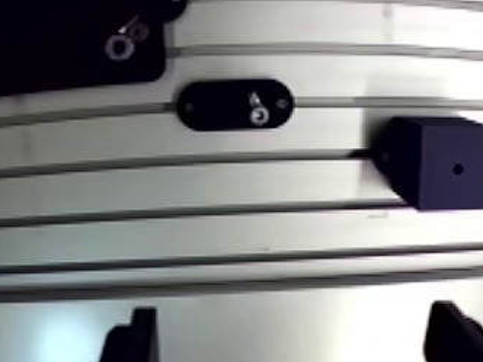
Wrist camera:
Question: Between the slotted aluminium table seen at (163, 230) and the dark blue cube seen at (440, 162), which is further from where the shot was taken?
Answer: The slotted aluminium table.

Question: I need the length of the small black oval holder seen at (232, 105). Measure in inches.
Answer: My estimate is 4.2 inches.

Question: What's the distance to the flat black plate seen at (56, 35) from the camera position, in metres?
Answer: Looks like 0.461 metres.

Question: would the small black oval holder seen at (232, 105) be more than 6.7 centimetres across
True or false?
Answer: False

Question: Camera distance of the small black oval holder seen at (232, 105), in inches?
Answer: Roughly 18.9 inches.

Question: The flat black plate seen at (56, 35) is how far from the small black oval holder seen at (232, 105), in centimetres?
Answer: My estimate is 17.0 centimetres.

